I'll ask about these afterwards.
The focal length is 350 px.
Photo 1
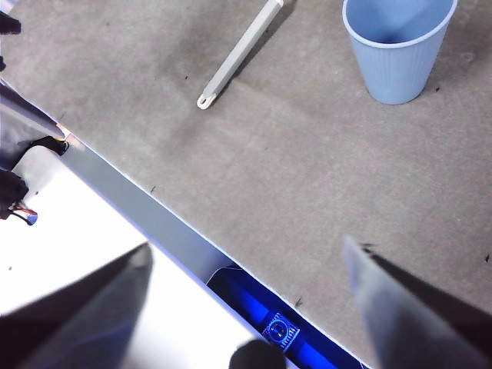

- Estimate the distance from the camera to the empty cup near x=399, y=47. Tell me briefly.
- 10.2 inches from the camera.
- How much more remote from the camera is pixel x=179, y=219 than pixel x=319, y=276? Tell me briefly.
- Looks like 3.0 inches.
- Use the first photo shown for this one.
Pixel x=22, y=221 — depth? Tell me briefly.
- Approximately 18.5 inches.
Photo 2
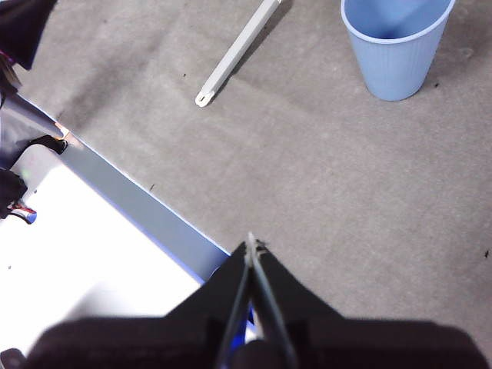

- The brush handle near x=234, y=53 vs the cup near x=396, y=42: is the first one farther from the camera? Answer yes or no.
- Yes.
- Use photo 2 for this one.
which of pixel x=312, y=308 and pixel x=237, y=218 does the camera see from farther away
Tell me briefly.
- It would be pixel x=237, y=218.
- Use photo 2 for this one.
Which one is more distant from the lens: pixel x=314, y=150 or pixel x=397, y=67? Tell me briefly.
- It's pixel x=314, y=150.
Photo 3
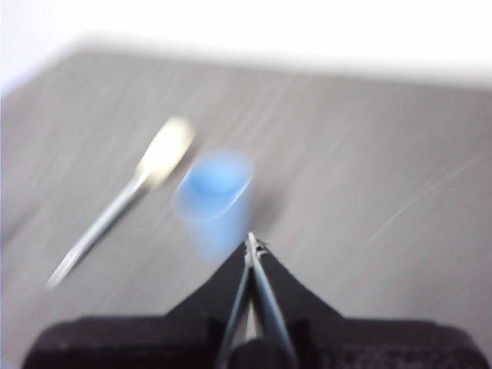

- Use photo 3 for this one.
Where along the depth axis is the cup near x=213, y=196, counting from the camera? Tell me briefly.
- Looks like 18.8 inches.
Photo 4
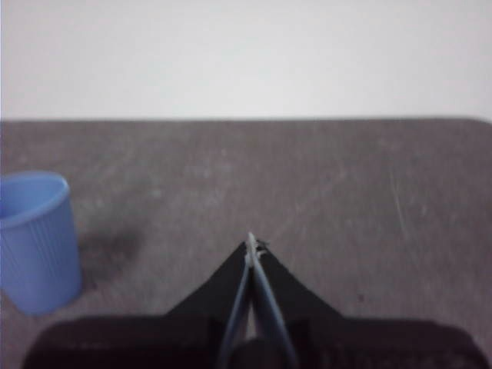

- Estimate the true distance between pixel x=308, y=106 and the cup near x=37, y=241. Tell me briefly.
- The distance is about 23.4 inches.
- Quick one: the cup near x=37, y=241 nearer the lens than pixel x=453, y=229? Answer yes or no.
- Yes.
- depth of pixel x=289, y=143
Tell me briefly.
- Its depth is about 24.8 inches.
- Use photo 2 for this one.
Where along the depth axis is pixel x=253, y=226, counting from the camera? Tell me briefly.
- 14.3 inches.
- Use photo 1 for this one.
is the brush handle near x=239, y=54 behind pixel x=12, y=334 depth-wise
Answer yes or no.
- Yes.
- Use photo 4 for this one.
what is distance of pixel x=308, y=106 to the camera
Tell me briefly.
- 29.2 inches from the camera.
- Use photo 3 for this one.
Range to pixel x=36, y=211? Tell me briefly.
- Roughly 22.7 inches.
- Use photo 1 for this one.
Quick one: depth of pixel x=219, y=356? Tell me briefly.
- Around 12.9 inches.
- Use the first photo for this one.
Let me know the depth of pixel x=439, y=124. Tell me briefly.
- I'd say 13.0 inches.
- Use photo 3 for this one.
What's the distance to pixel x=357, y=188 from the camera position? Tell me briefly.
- Around 22.2 inches.
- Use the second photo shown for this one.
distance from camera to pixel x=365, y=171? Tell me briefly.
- 13.4 inches or so.
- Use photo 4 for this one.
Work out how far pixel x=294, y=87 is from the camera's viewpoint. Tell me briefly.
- 28.4 inches from the camera.
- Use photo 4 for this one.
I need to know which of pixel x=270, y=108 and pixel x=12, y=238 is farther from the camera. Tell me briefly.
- pixel x=270, y=108
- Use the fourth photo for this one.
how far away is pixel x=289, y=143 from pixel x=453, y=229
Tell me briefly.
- It comes to 12.2 inches.
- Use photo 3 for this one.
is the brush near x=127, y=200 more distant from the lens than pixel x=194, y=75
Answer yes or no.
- No.
